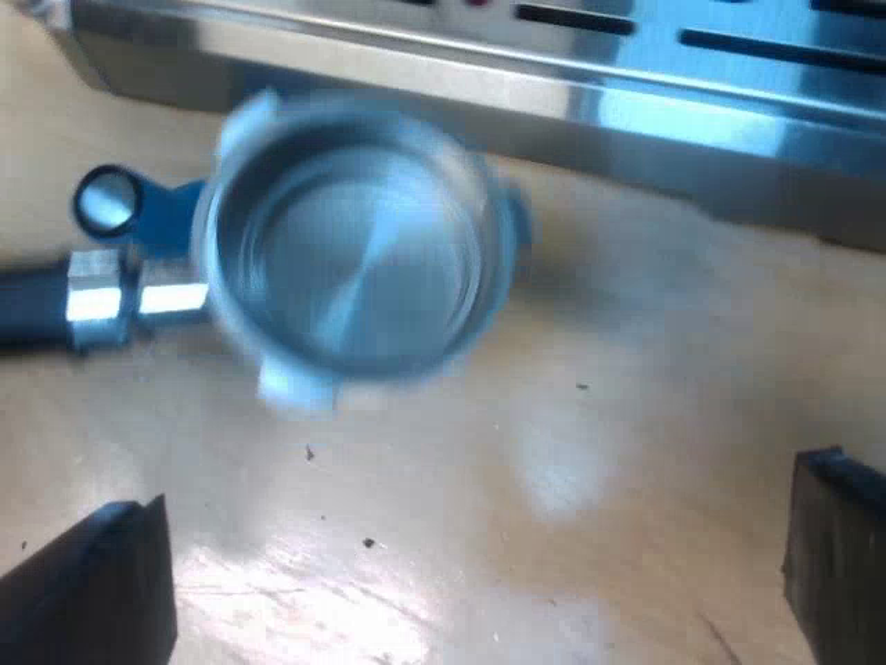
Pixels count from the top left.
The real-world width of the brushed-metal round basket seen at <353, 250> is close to 6.2 cm.
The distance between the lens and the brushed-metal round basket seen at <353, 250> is 18.0 cm.
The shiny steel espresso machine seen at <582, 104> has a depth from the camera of 24.9 cm.
